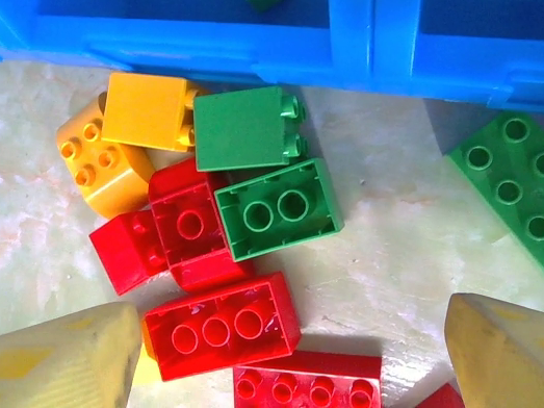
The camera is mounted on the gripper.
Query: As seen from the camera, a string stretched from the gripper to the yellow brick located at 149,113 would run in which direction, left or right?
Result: left
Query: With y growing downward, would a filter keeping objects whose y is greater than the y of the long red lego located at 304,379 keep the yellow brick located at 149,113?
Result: no
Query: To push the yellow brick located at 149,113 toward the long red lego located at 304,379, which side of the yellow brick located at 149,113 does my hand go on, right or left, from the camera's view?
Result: left
